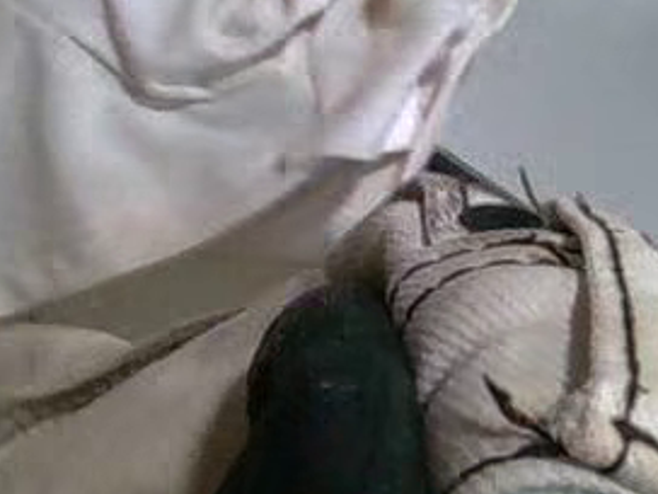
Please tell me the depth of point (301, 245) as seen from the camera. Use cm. The camera is 22.2 cm from point (301, 245).
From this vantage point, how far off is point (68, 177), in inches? Looks like 8.5 in.
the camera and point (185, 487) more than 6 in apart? no
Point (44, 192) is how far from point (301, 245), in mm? ~58 mm
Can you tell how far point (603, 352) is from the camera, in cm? 6.8 cm, roughly.
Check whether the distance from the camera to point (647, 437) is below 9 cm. yes
